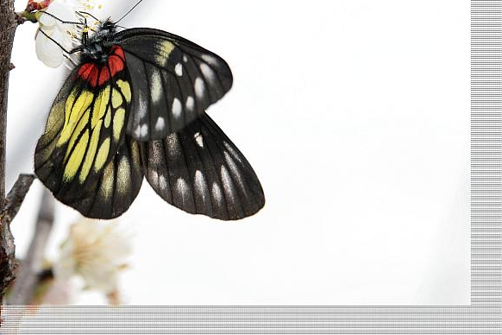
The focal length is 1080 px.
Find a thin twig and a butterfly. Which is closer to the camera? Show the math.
Thin twig: at (47, 199), depth ≈ 32.0 cm
Butterfly: at (143, 128), depth ≈ 24.3 cm
Comparison: 24.3 < 32.0
Answer: butterfly
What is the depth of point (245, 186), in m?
0.265
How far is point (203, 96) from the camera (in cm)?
24.0
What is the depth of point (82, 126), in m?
0.267
